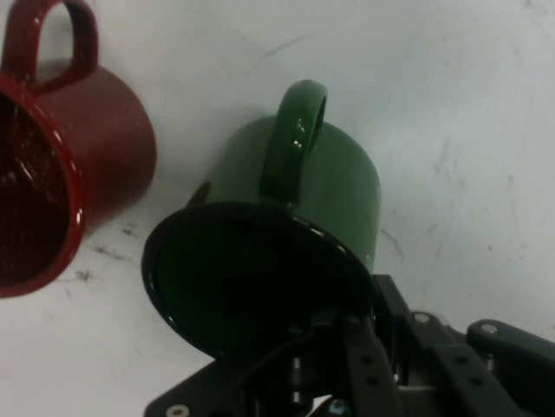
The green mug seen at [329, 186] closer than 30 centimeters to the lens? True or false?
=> True
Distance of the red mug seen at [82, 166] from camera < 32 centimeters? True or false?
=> True
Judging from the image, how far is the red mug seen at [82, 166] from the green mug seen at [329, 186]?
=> Approximately 9.8 centimeters
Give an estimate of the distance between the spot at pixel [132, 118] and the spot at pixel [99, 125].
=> Approximately 3.2 centimeters
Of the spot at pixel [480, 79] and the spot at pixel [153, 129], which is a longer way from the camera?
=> The spot at pixel [153, 129]
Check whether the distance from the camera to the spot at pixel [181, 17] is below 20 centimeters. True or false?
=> False
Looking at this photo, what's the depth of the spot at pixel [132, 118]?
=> Approximately 25.8 centimeters
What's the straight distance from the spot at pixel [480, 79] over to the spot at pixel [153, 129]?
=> Approximately 16.1 centimeters
